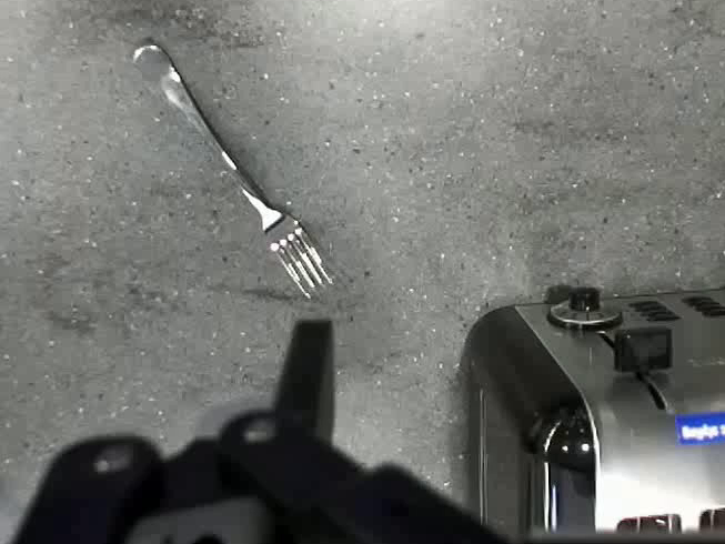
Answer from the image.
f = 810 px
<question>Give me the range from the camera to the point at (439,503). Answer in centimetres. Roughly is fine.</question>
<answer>9</answer>
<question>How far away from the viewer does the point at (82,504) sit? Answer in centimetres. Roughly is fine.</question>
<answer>10</answer>
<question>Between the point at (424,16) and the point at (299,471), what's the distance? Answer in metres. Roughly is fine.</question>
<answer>0.47</answer>
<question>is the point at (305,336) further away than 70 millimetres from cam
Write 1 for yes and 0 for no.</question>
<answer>1</answer>
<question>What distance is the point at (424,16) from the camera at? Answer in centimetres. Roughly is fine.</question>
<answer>53</answer>
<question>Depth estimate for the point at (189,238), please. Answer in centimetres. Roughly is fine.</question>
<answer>57</answer>
